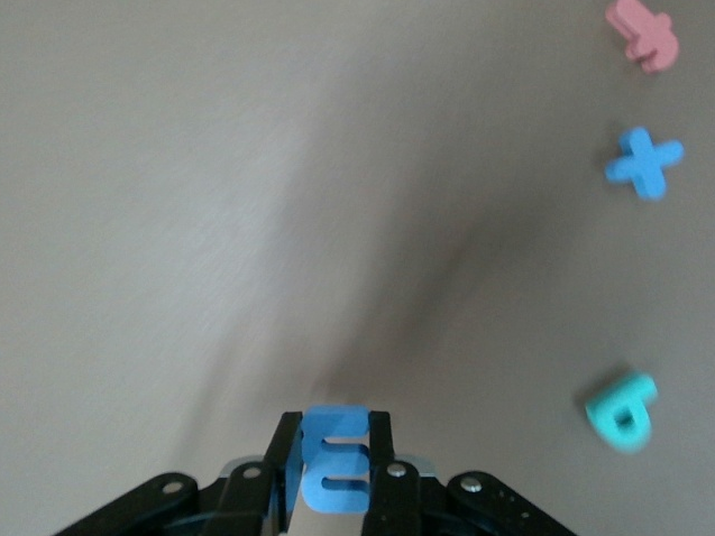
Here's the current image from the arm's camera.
The point at (222, 270) appears at a camera distance of 18.7cm.
The front-to-back separation from the point at (348, 509) back to the point at (53, 172) is 2.7cm.
In camera coordinates, the point at (414, 195) has a depth of 18.6cm.
The z-distance from the camera to the point at (666, 483) is 20.6cm.
